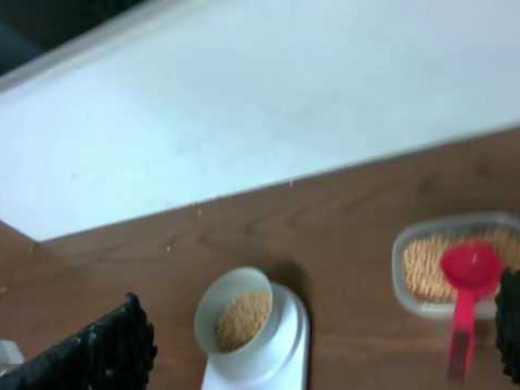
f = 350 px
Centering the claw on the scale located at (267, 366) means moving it 5.8 centimetres to the left and 32.1 centimetres down.
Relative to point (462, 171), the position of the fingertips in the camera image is lower.
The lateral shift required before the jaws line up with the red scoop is 18.5 centimetres to the right.
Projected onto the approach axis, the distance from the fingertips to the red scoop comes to 26.5 centimetres.
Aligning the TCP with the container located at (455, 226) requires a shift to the right.
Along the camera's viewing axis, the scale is 45.2 centimetres out.
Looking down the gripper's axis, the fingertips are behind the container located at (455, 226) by 31.5 centimetres.
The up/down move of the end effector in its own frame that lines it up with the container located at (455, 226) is 15.2 centimetres down.
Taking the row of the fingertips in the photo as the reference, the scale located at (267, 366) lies below it.
